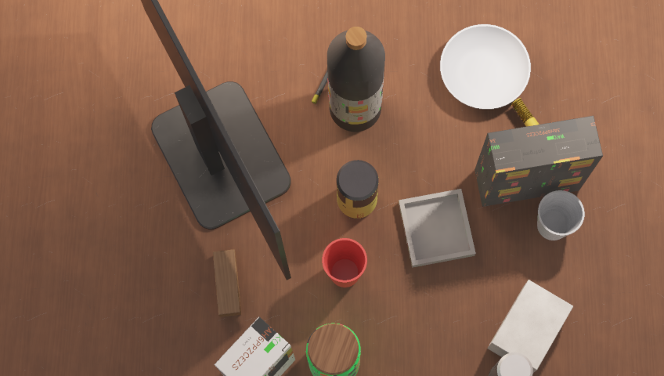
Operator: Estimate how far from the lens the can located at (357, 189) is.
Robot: 1.89 m.
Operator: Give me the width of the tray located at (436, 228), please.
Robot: 0.11 m.
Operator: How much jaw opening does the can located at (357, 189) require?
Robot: 0.06 m.
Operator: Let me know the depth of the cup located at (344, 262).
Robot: 1.98 m.
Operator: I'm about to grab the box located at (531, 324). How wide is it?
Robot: 0.08 m.
